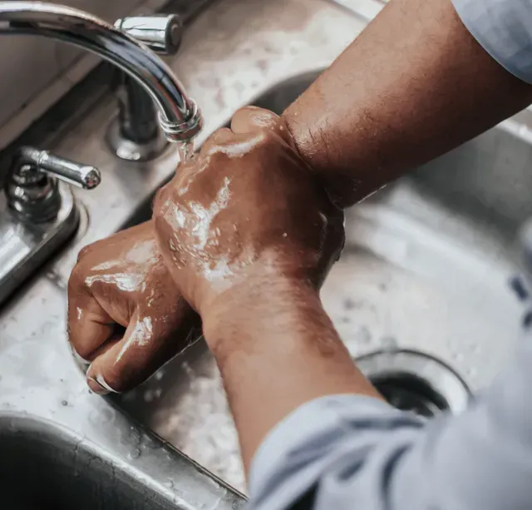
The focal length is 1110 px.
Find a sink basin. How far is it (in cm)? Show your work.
Position in the image: (385, 286)
Edge pixels: (162, 436), (531, 183)
Span in the image = √((531 - 162)² + (436 - 183)²) = 447 px
Real span ≈ 38.6 cm
Depth = focal length × real span / span in the image = 1110 × 38.6 / 447 = 95.9 cm
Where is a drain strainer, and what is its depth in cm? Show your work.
Position in the image: (416, 381)
Edge pixels: (356, 358), (468, 401)
Span in the image = √((468 - 356)² + (401 - 358)²) = 120 px
Real span ≈ 9.8 cm
Depth = focal length × real span / span in the image = 1110 × 9.8 / 120 = 90.7 cm
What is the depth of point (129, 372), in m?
0.73
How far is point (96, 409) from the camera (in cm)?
76.6
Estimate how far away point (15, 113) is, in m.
0.86
